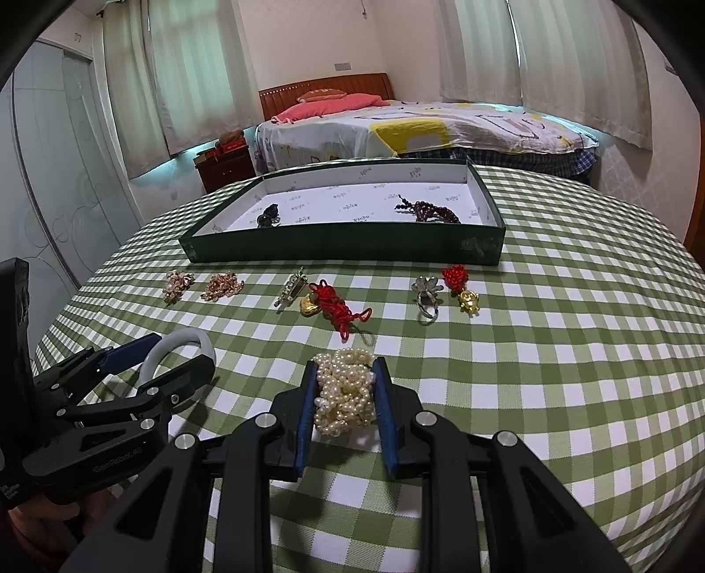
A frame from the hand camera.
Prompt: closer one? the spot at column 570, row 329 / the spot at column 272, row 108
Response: The spot at column 570, row 329 is in front.

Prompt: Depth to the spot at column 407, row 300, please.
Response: About 18.1 centimeters.

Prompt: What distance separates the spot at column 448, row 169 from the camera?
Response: I'd estimate 32.5 centimeters.

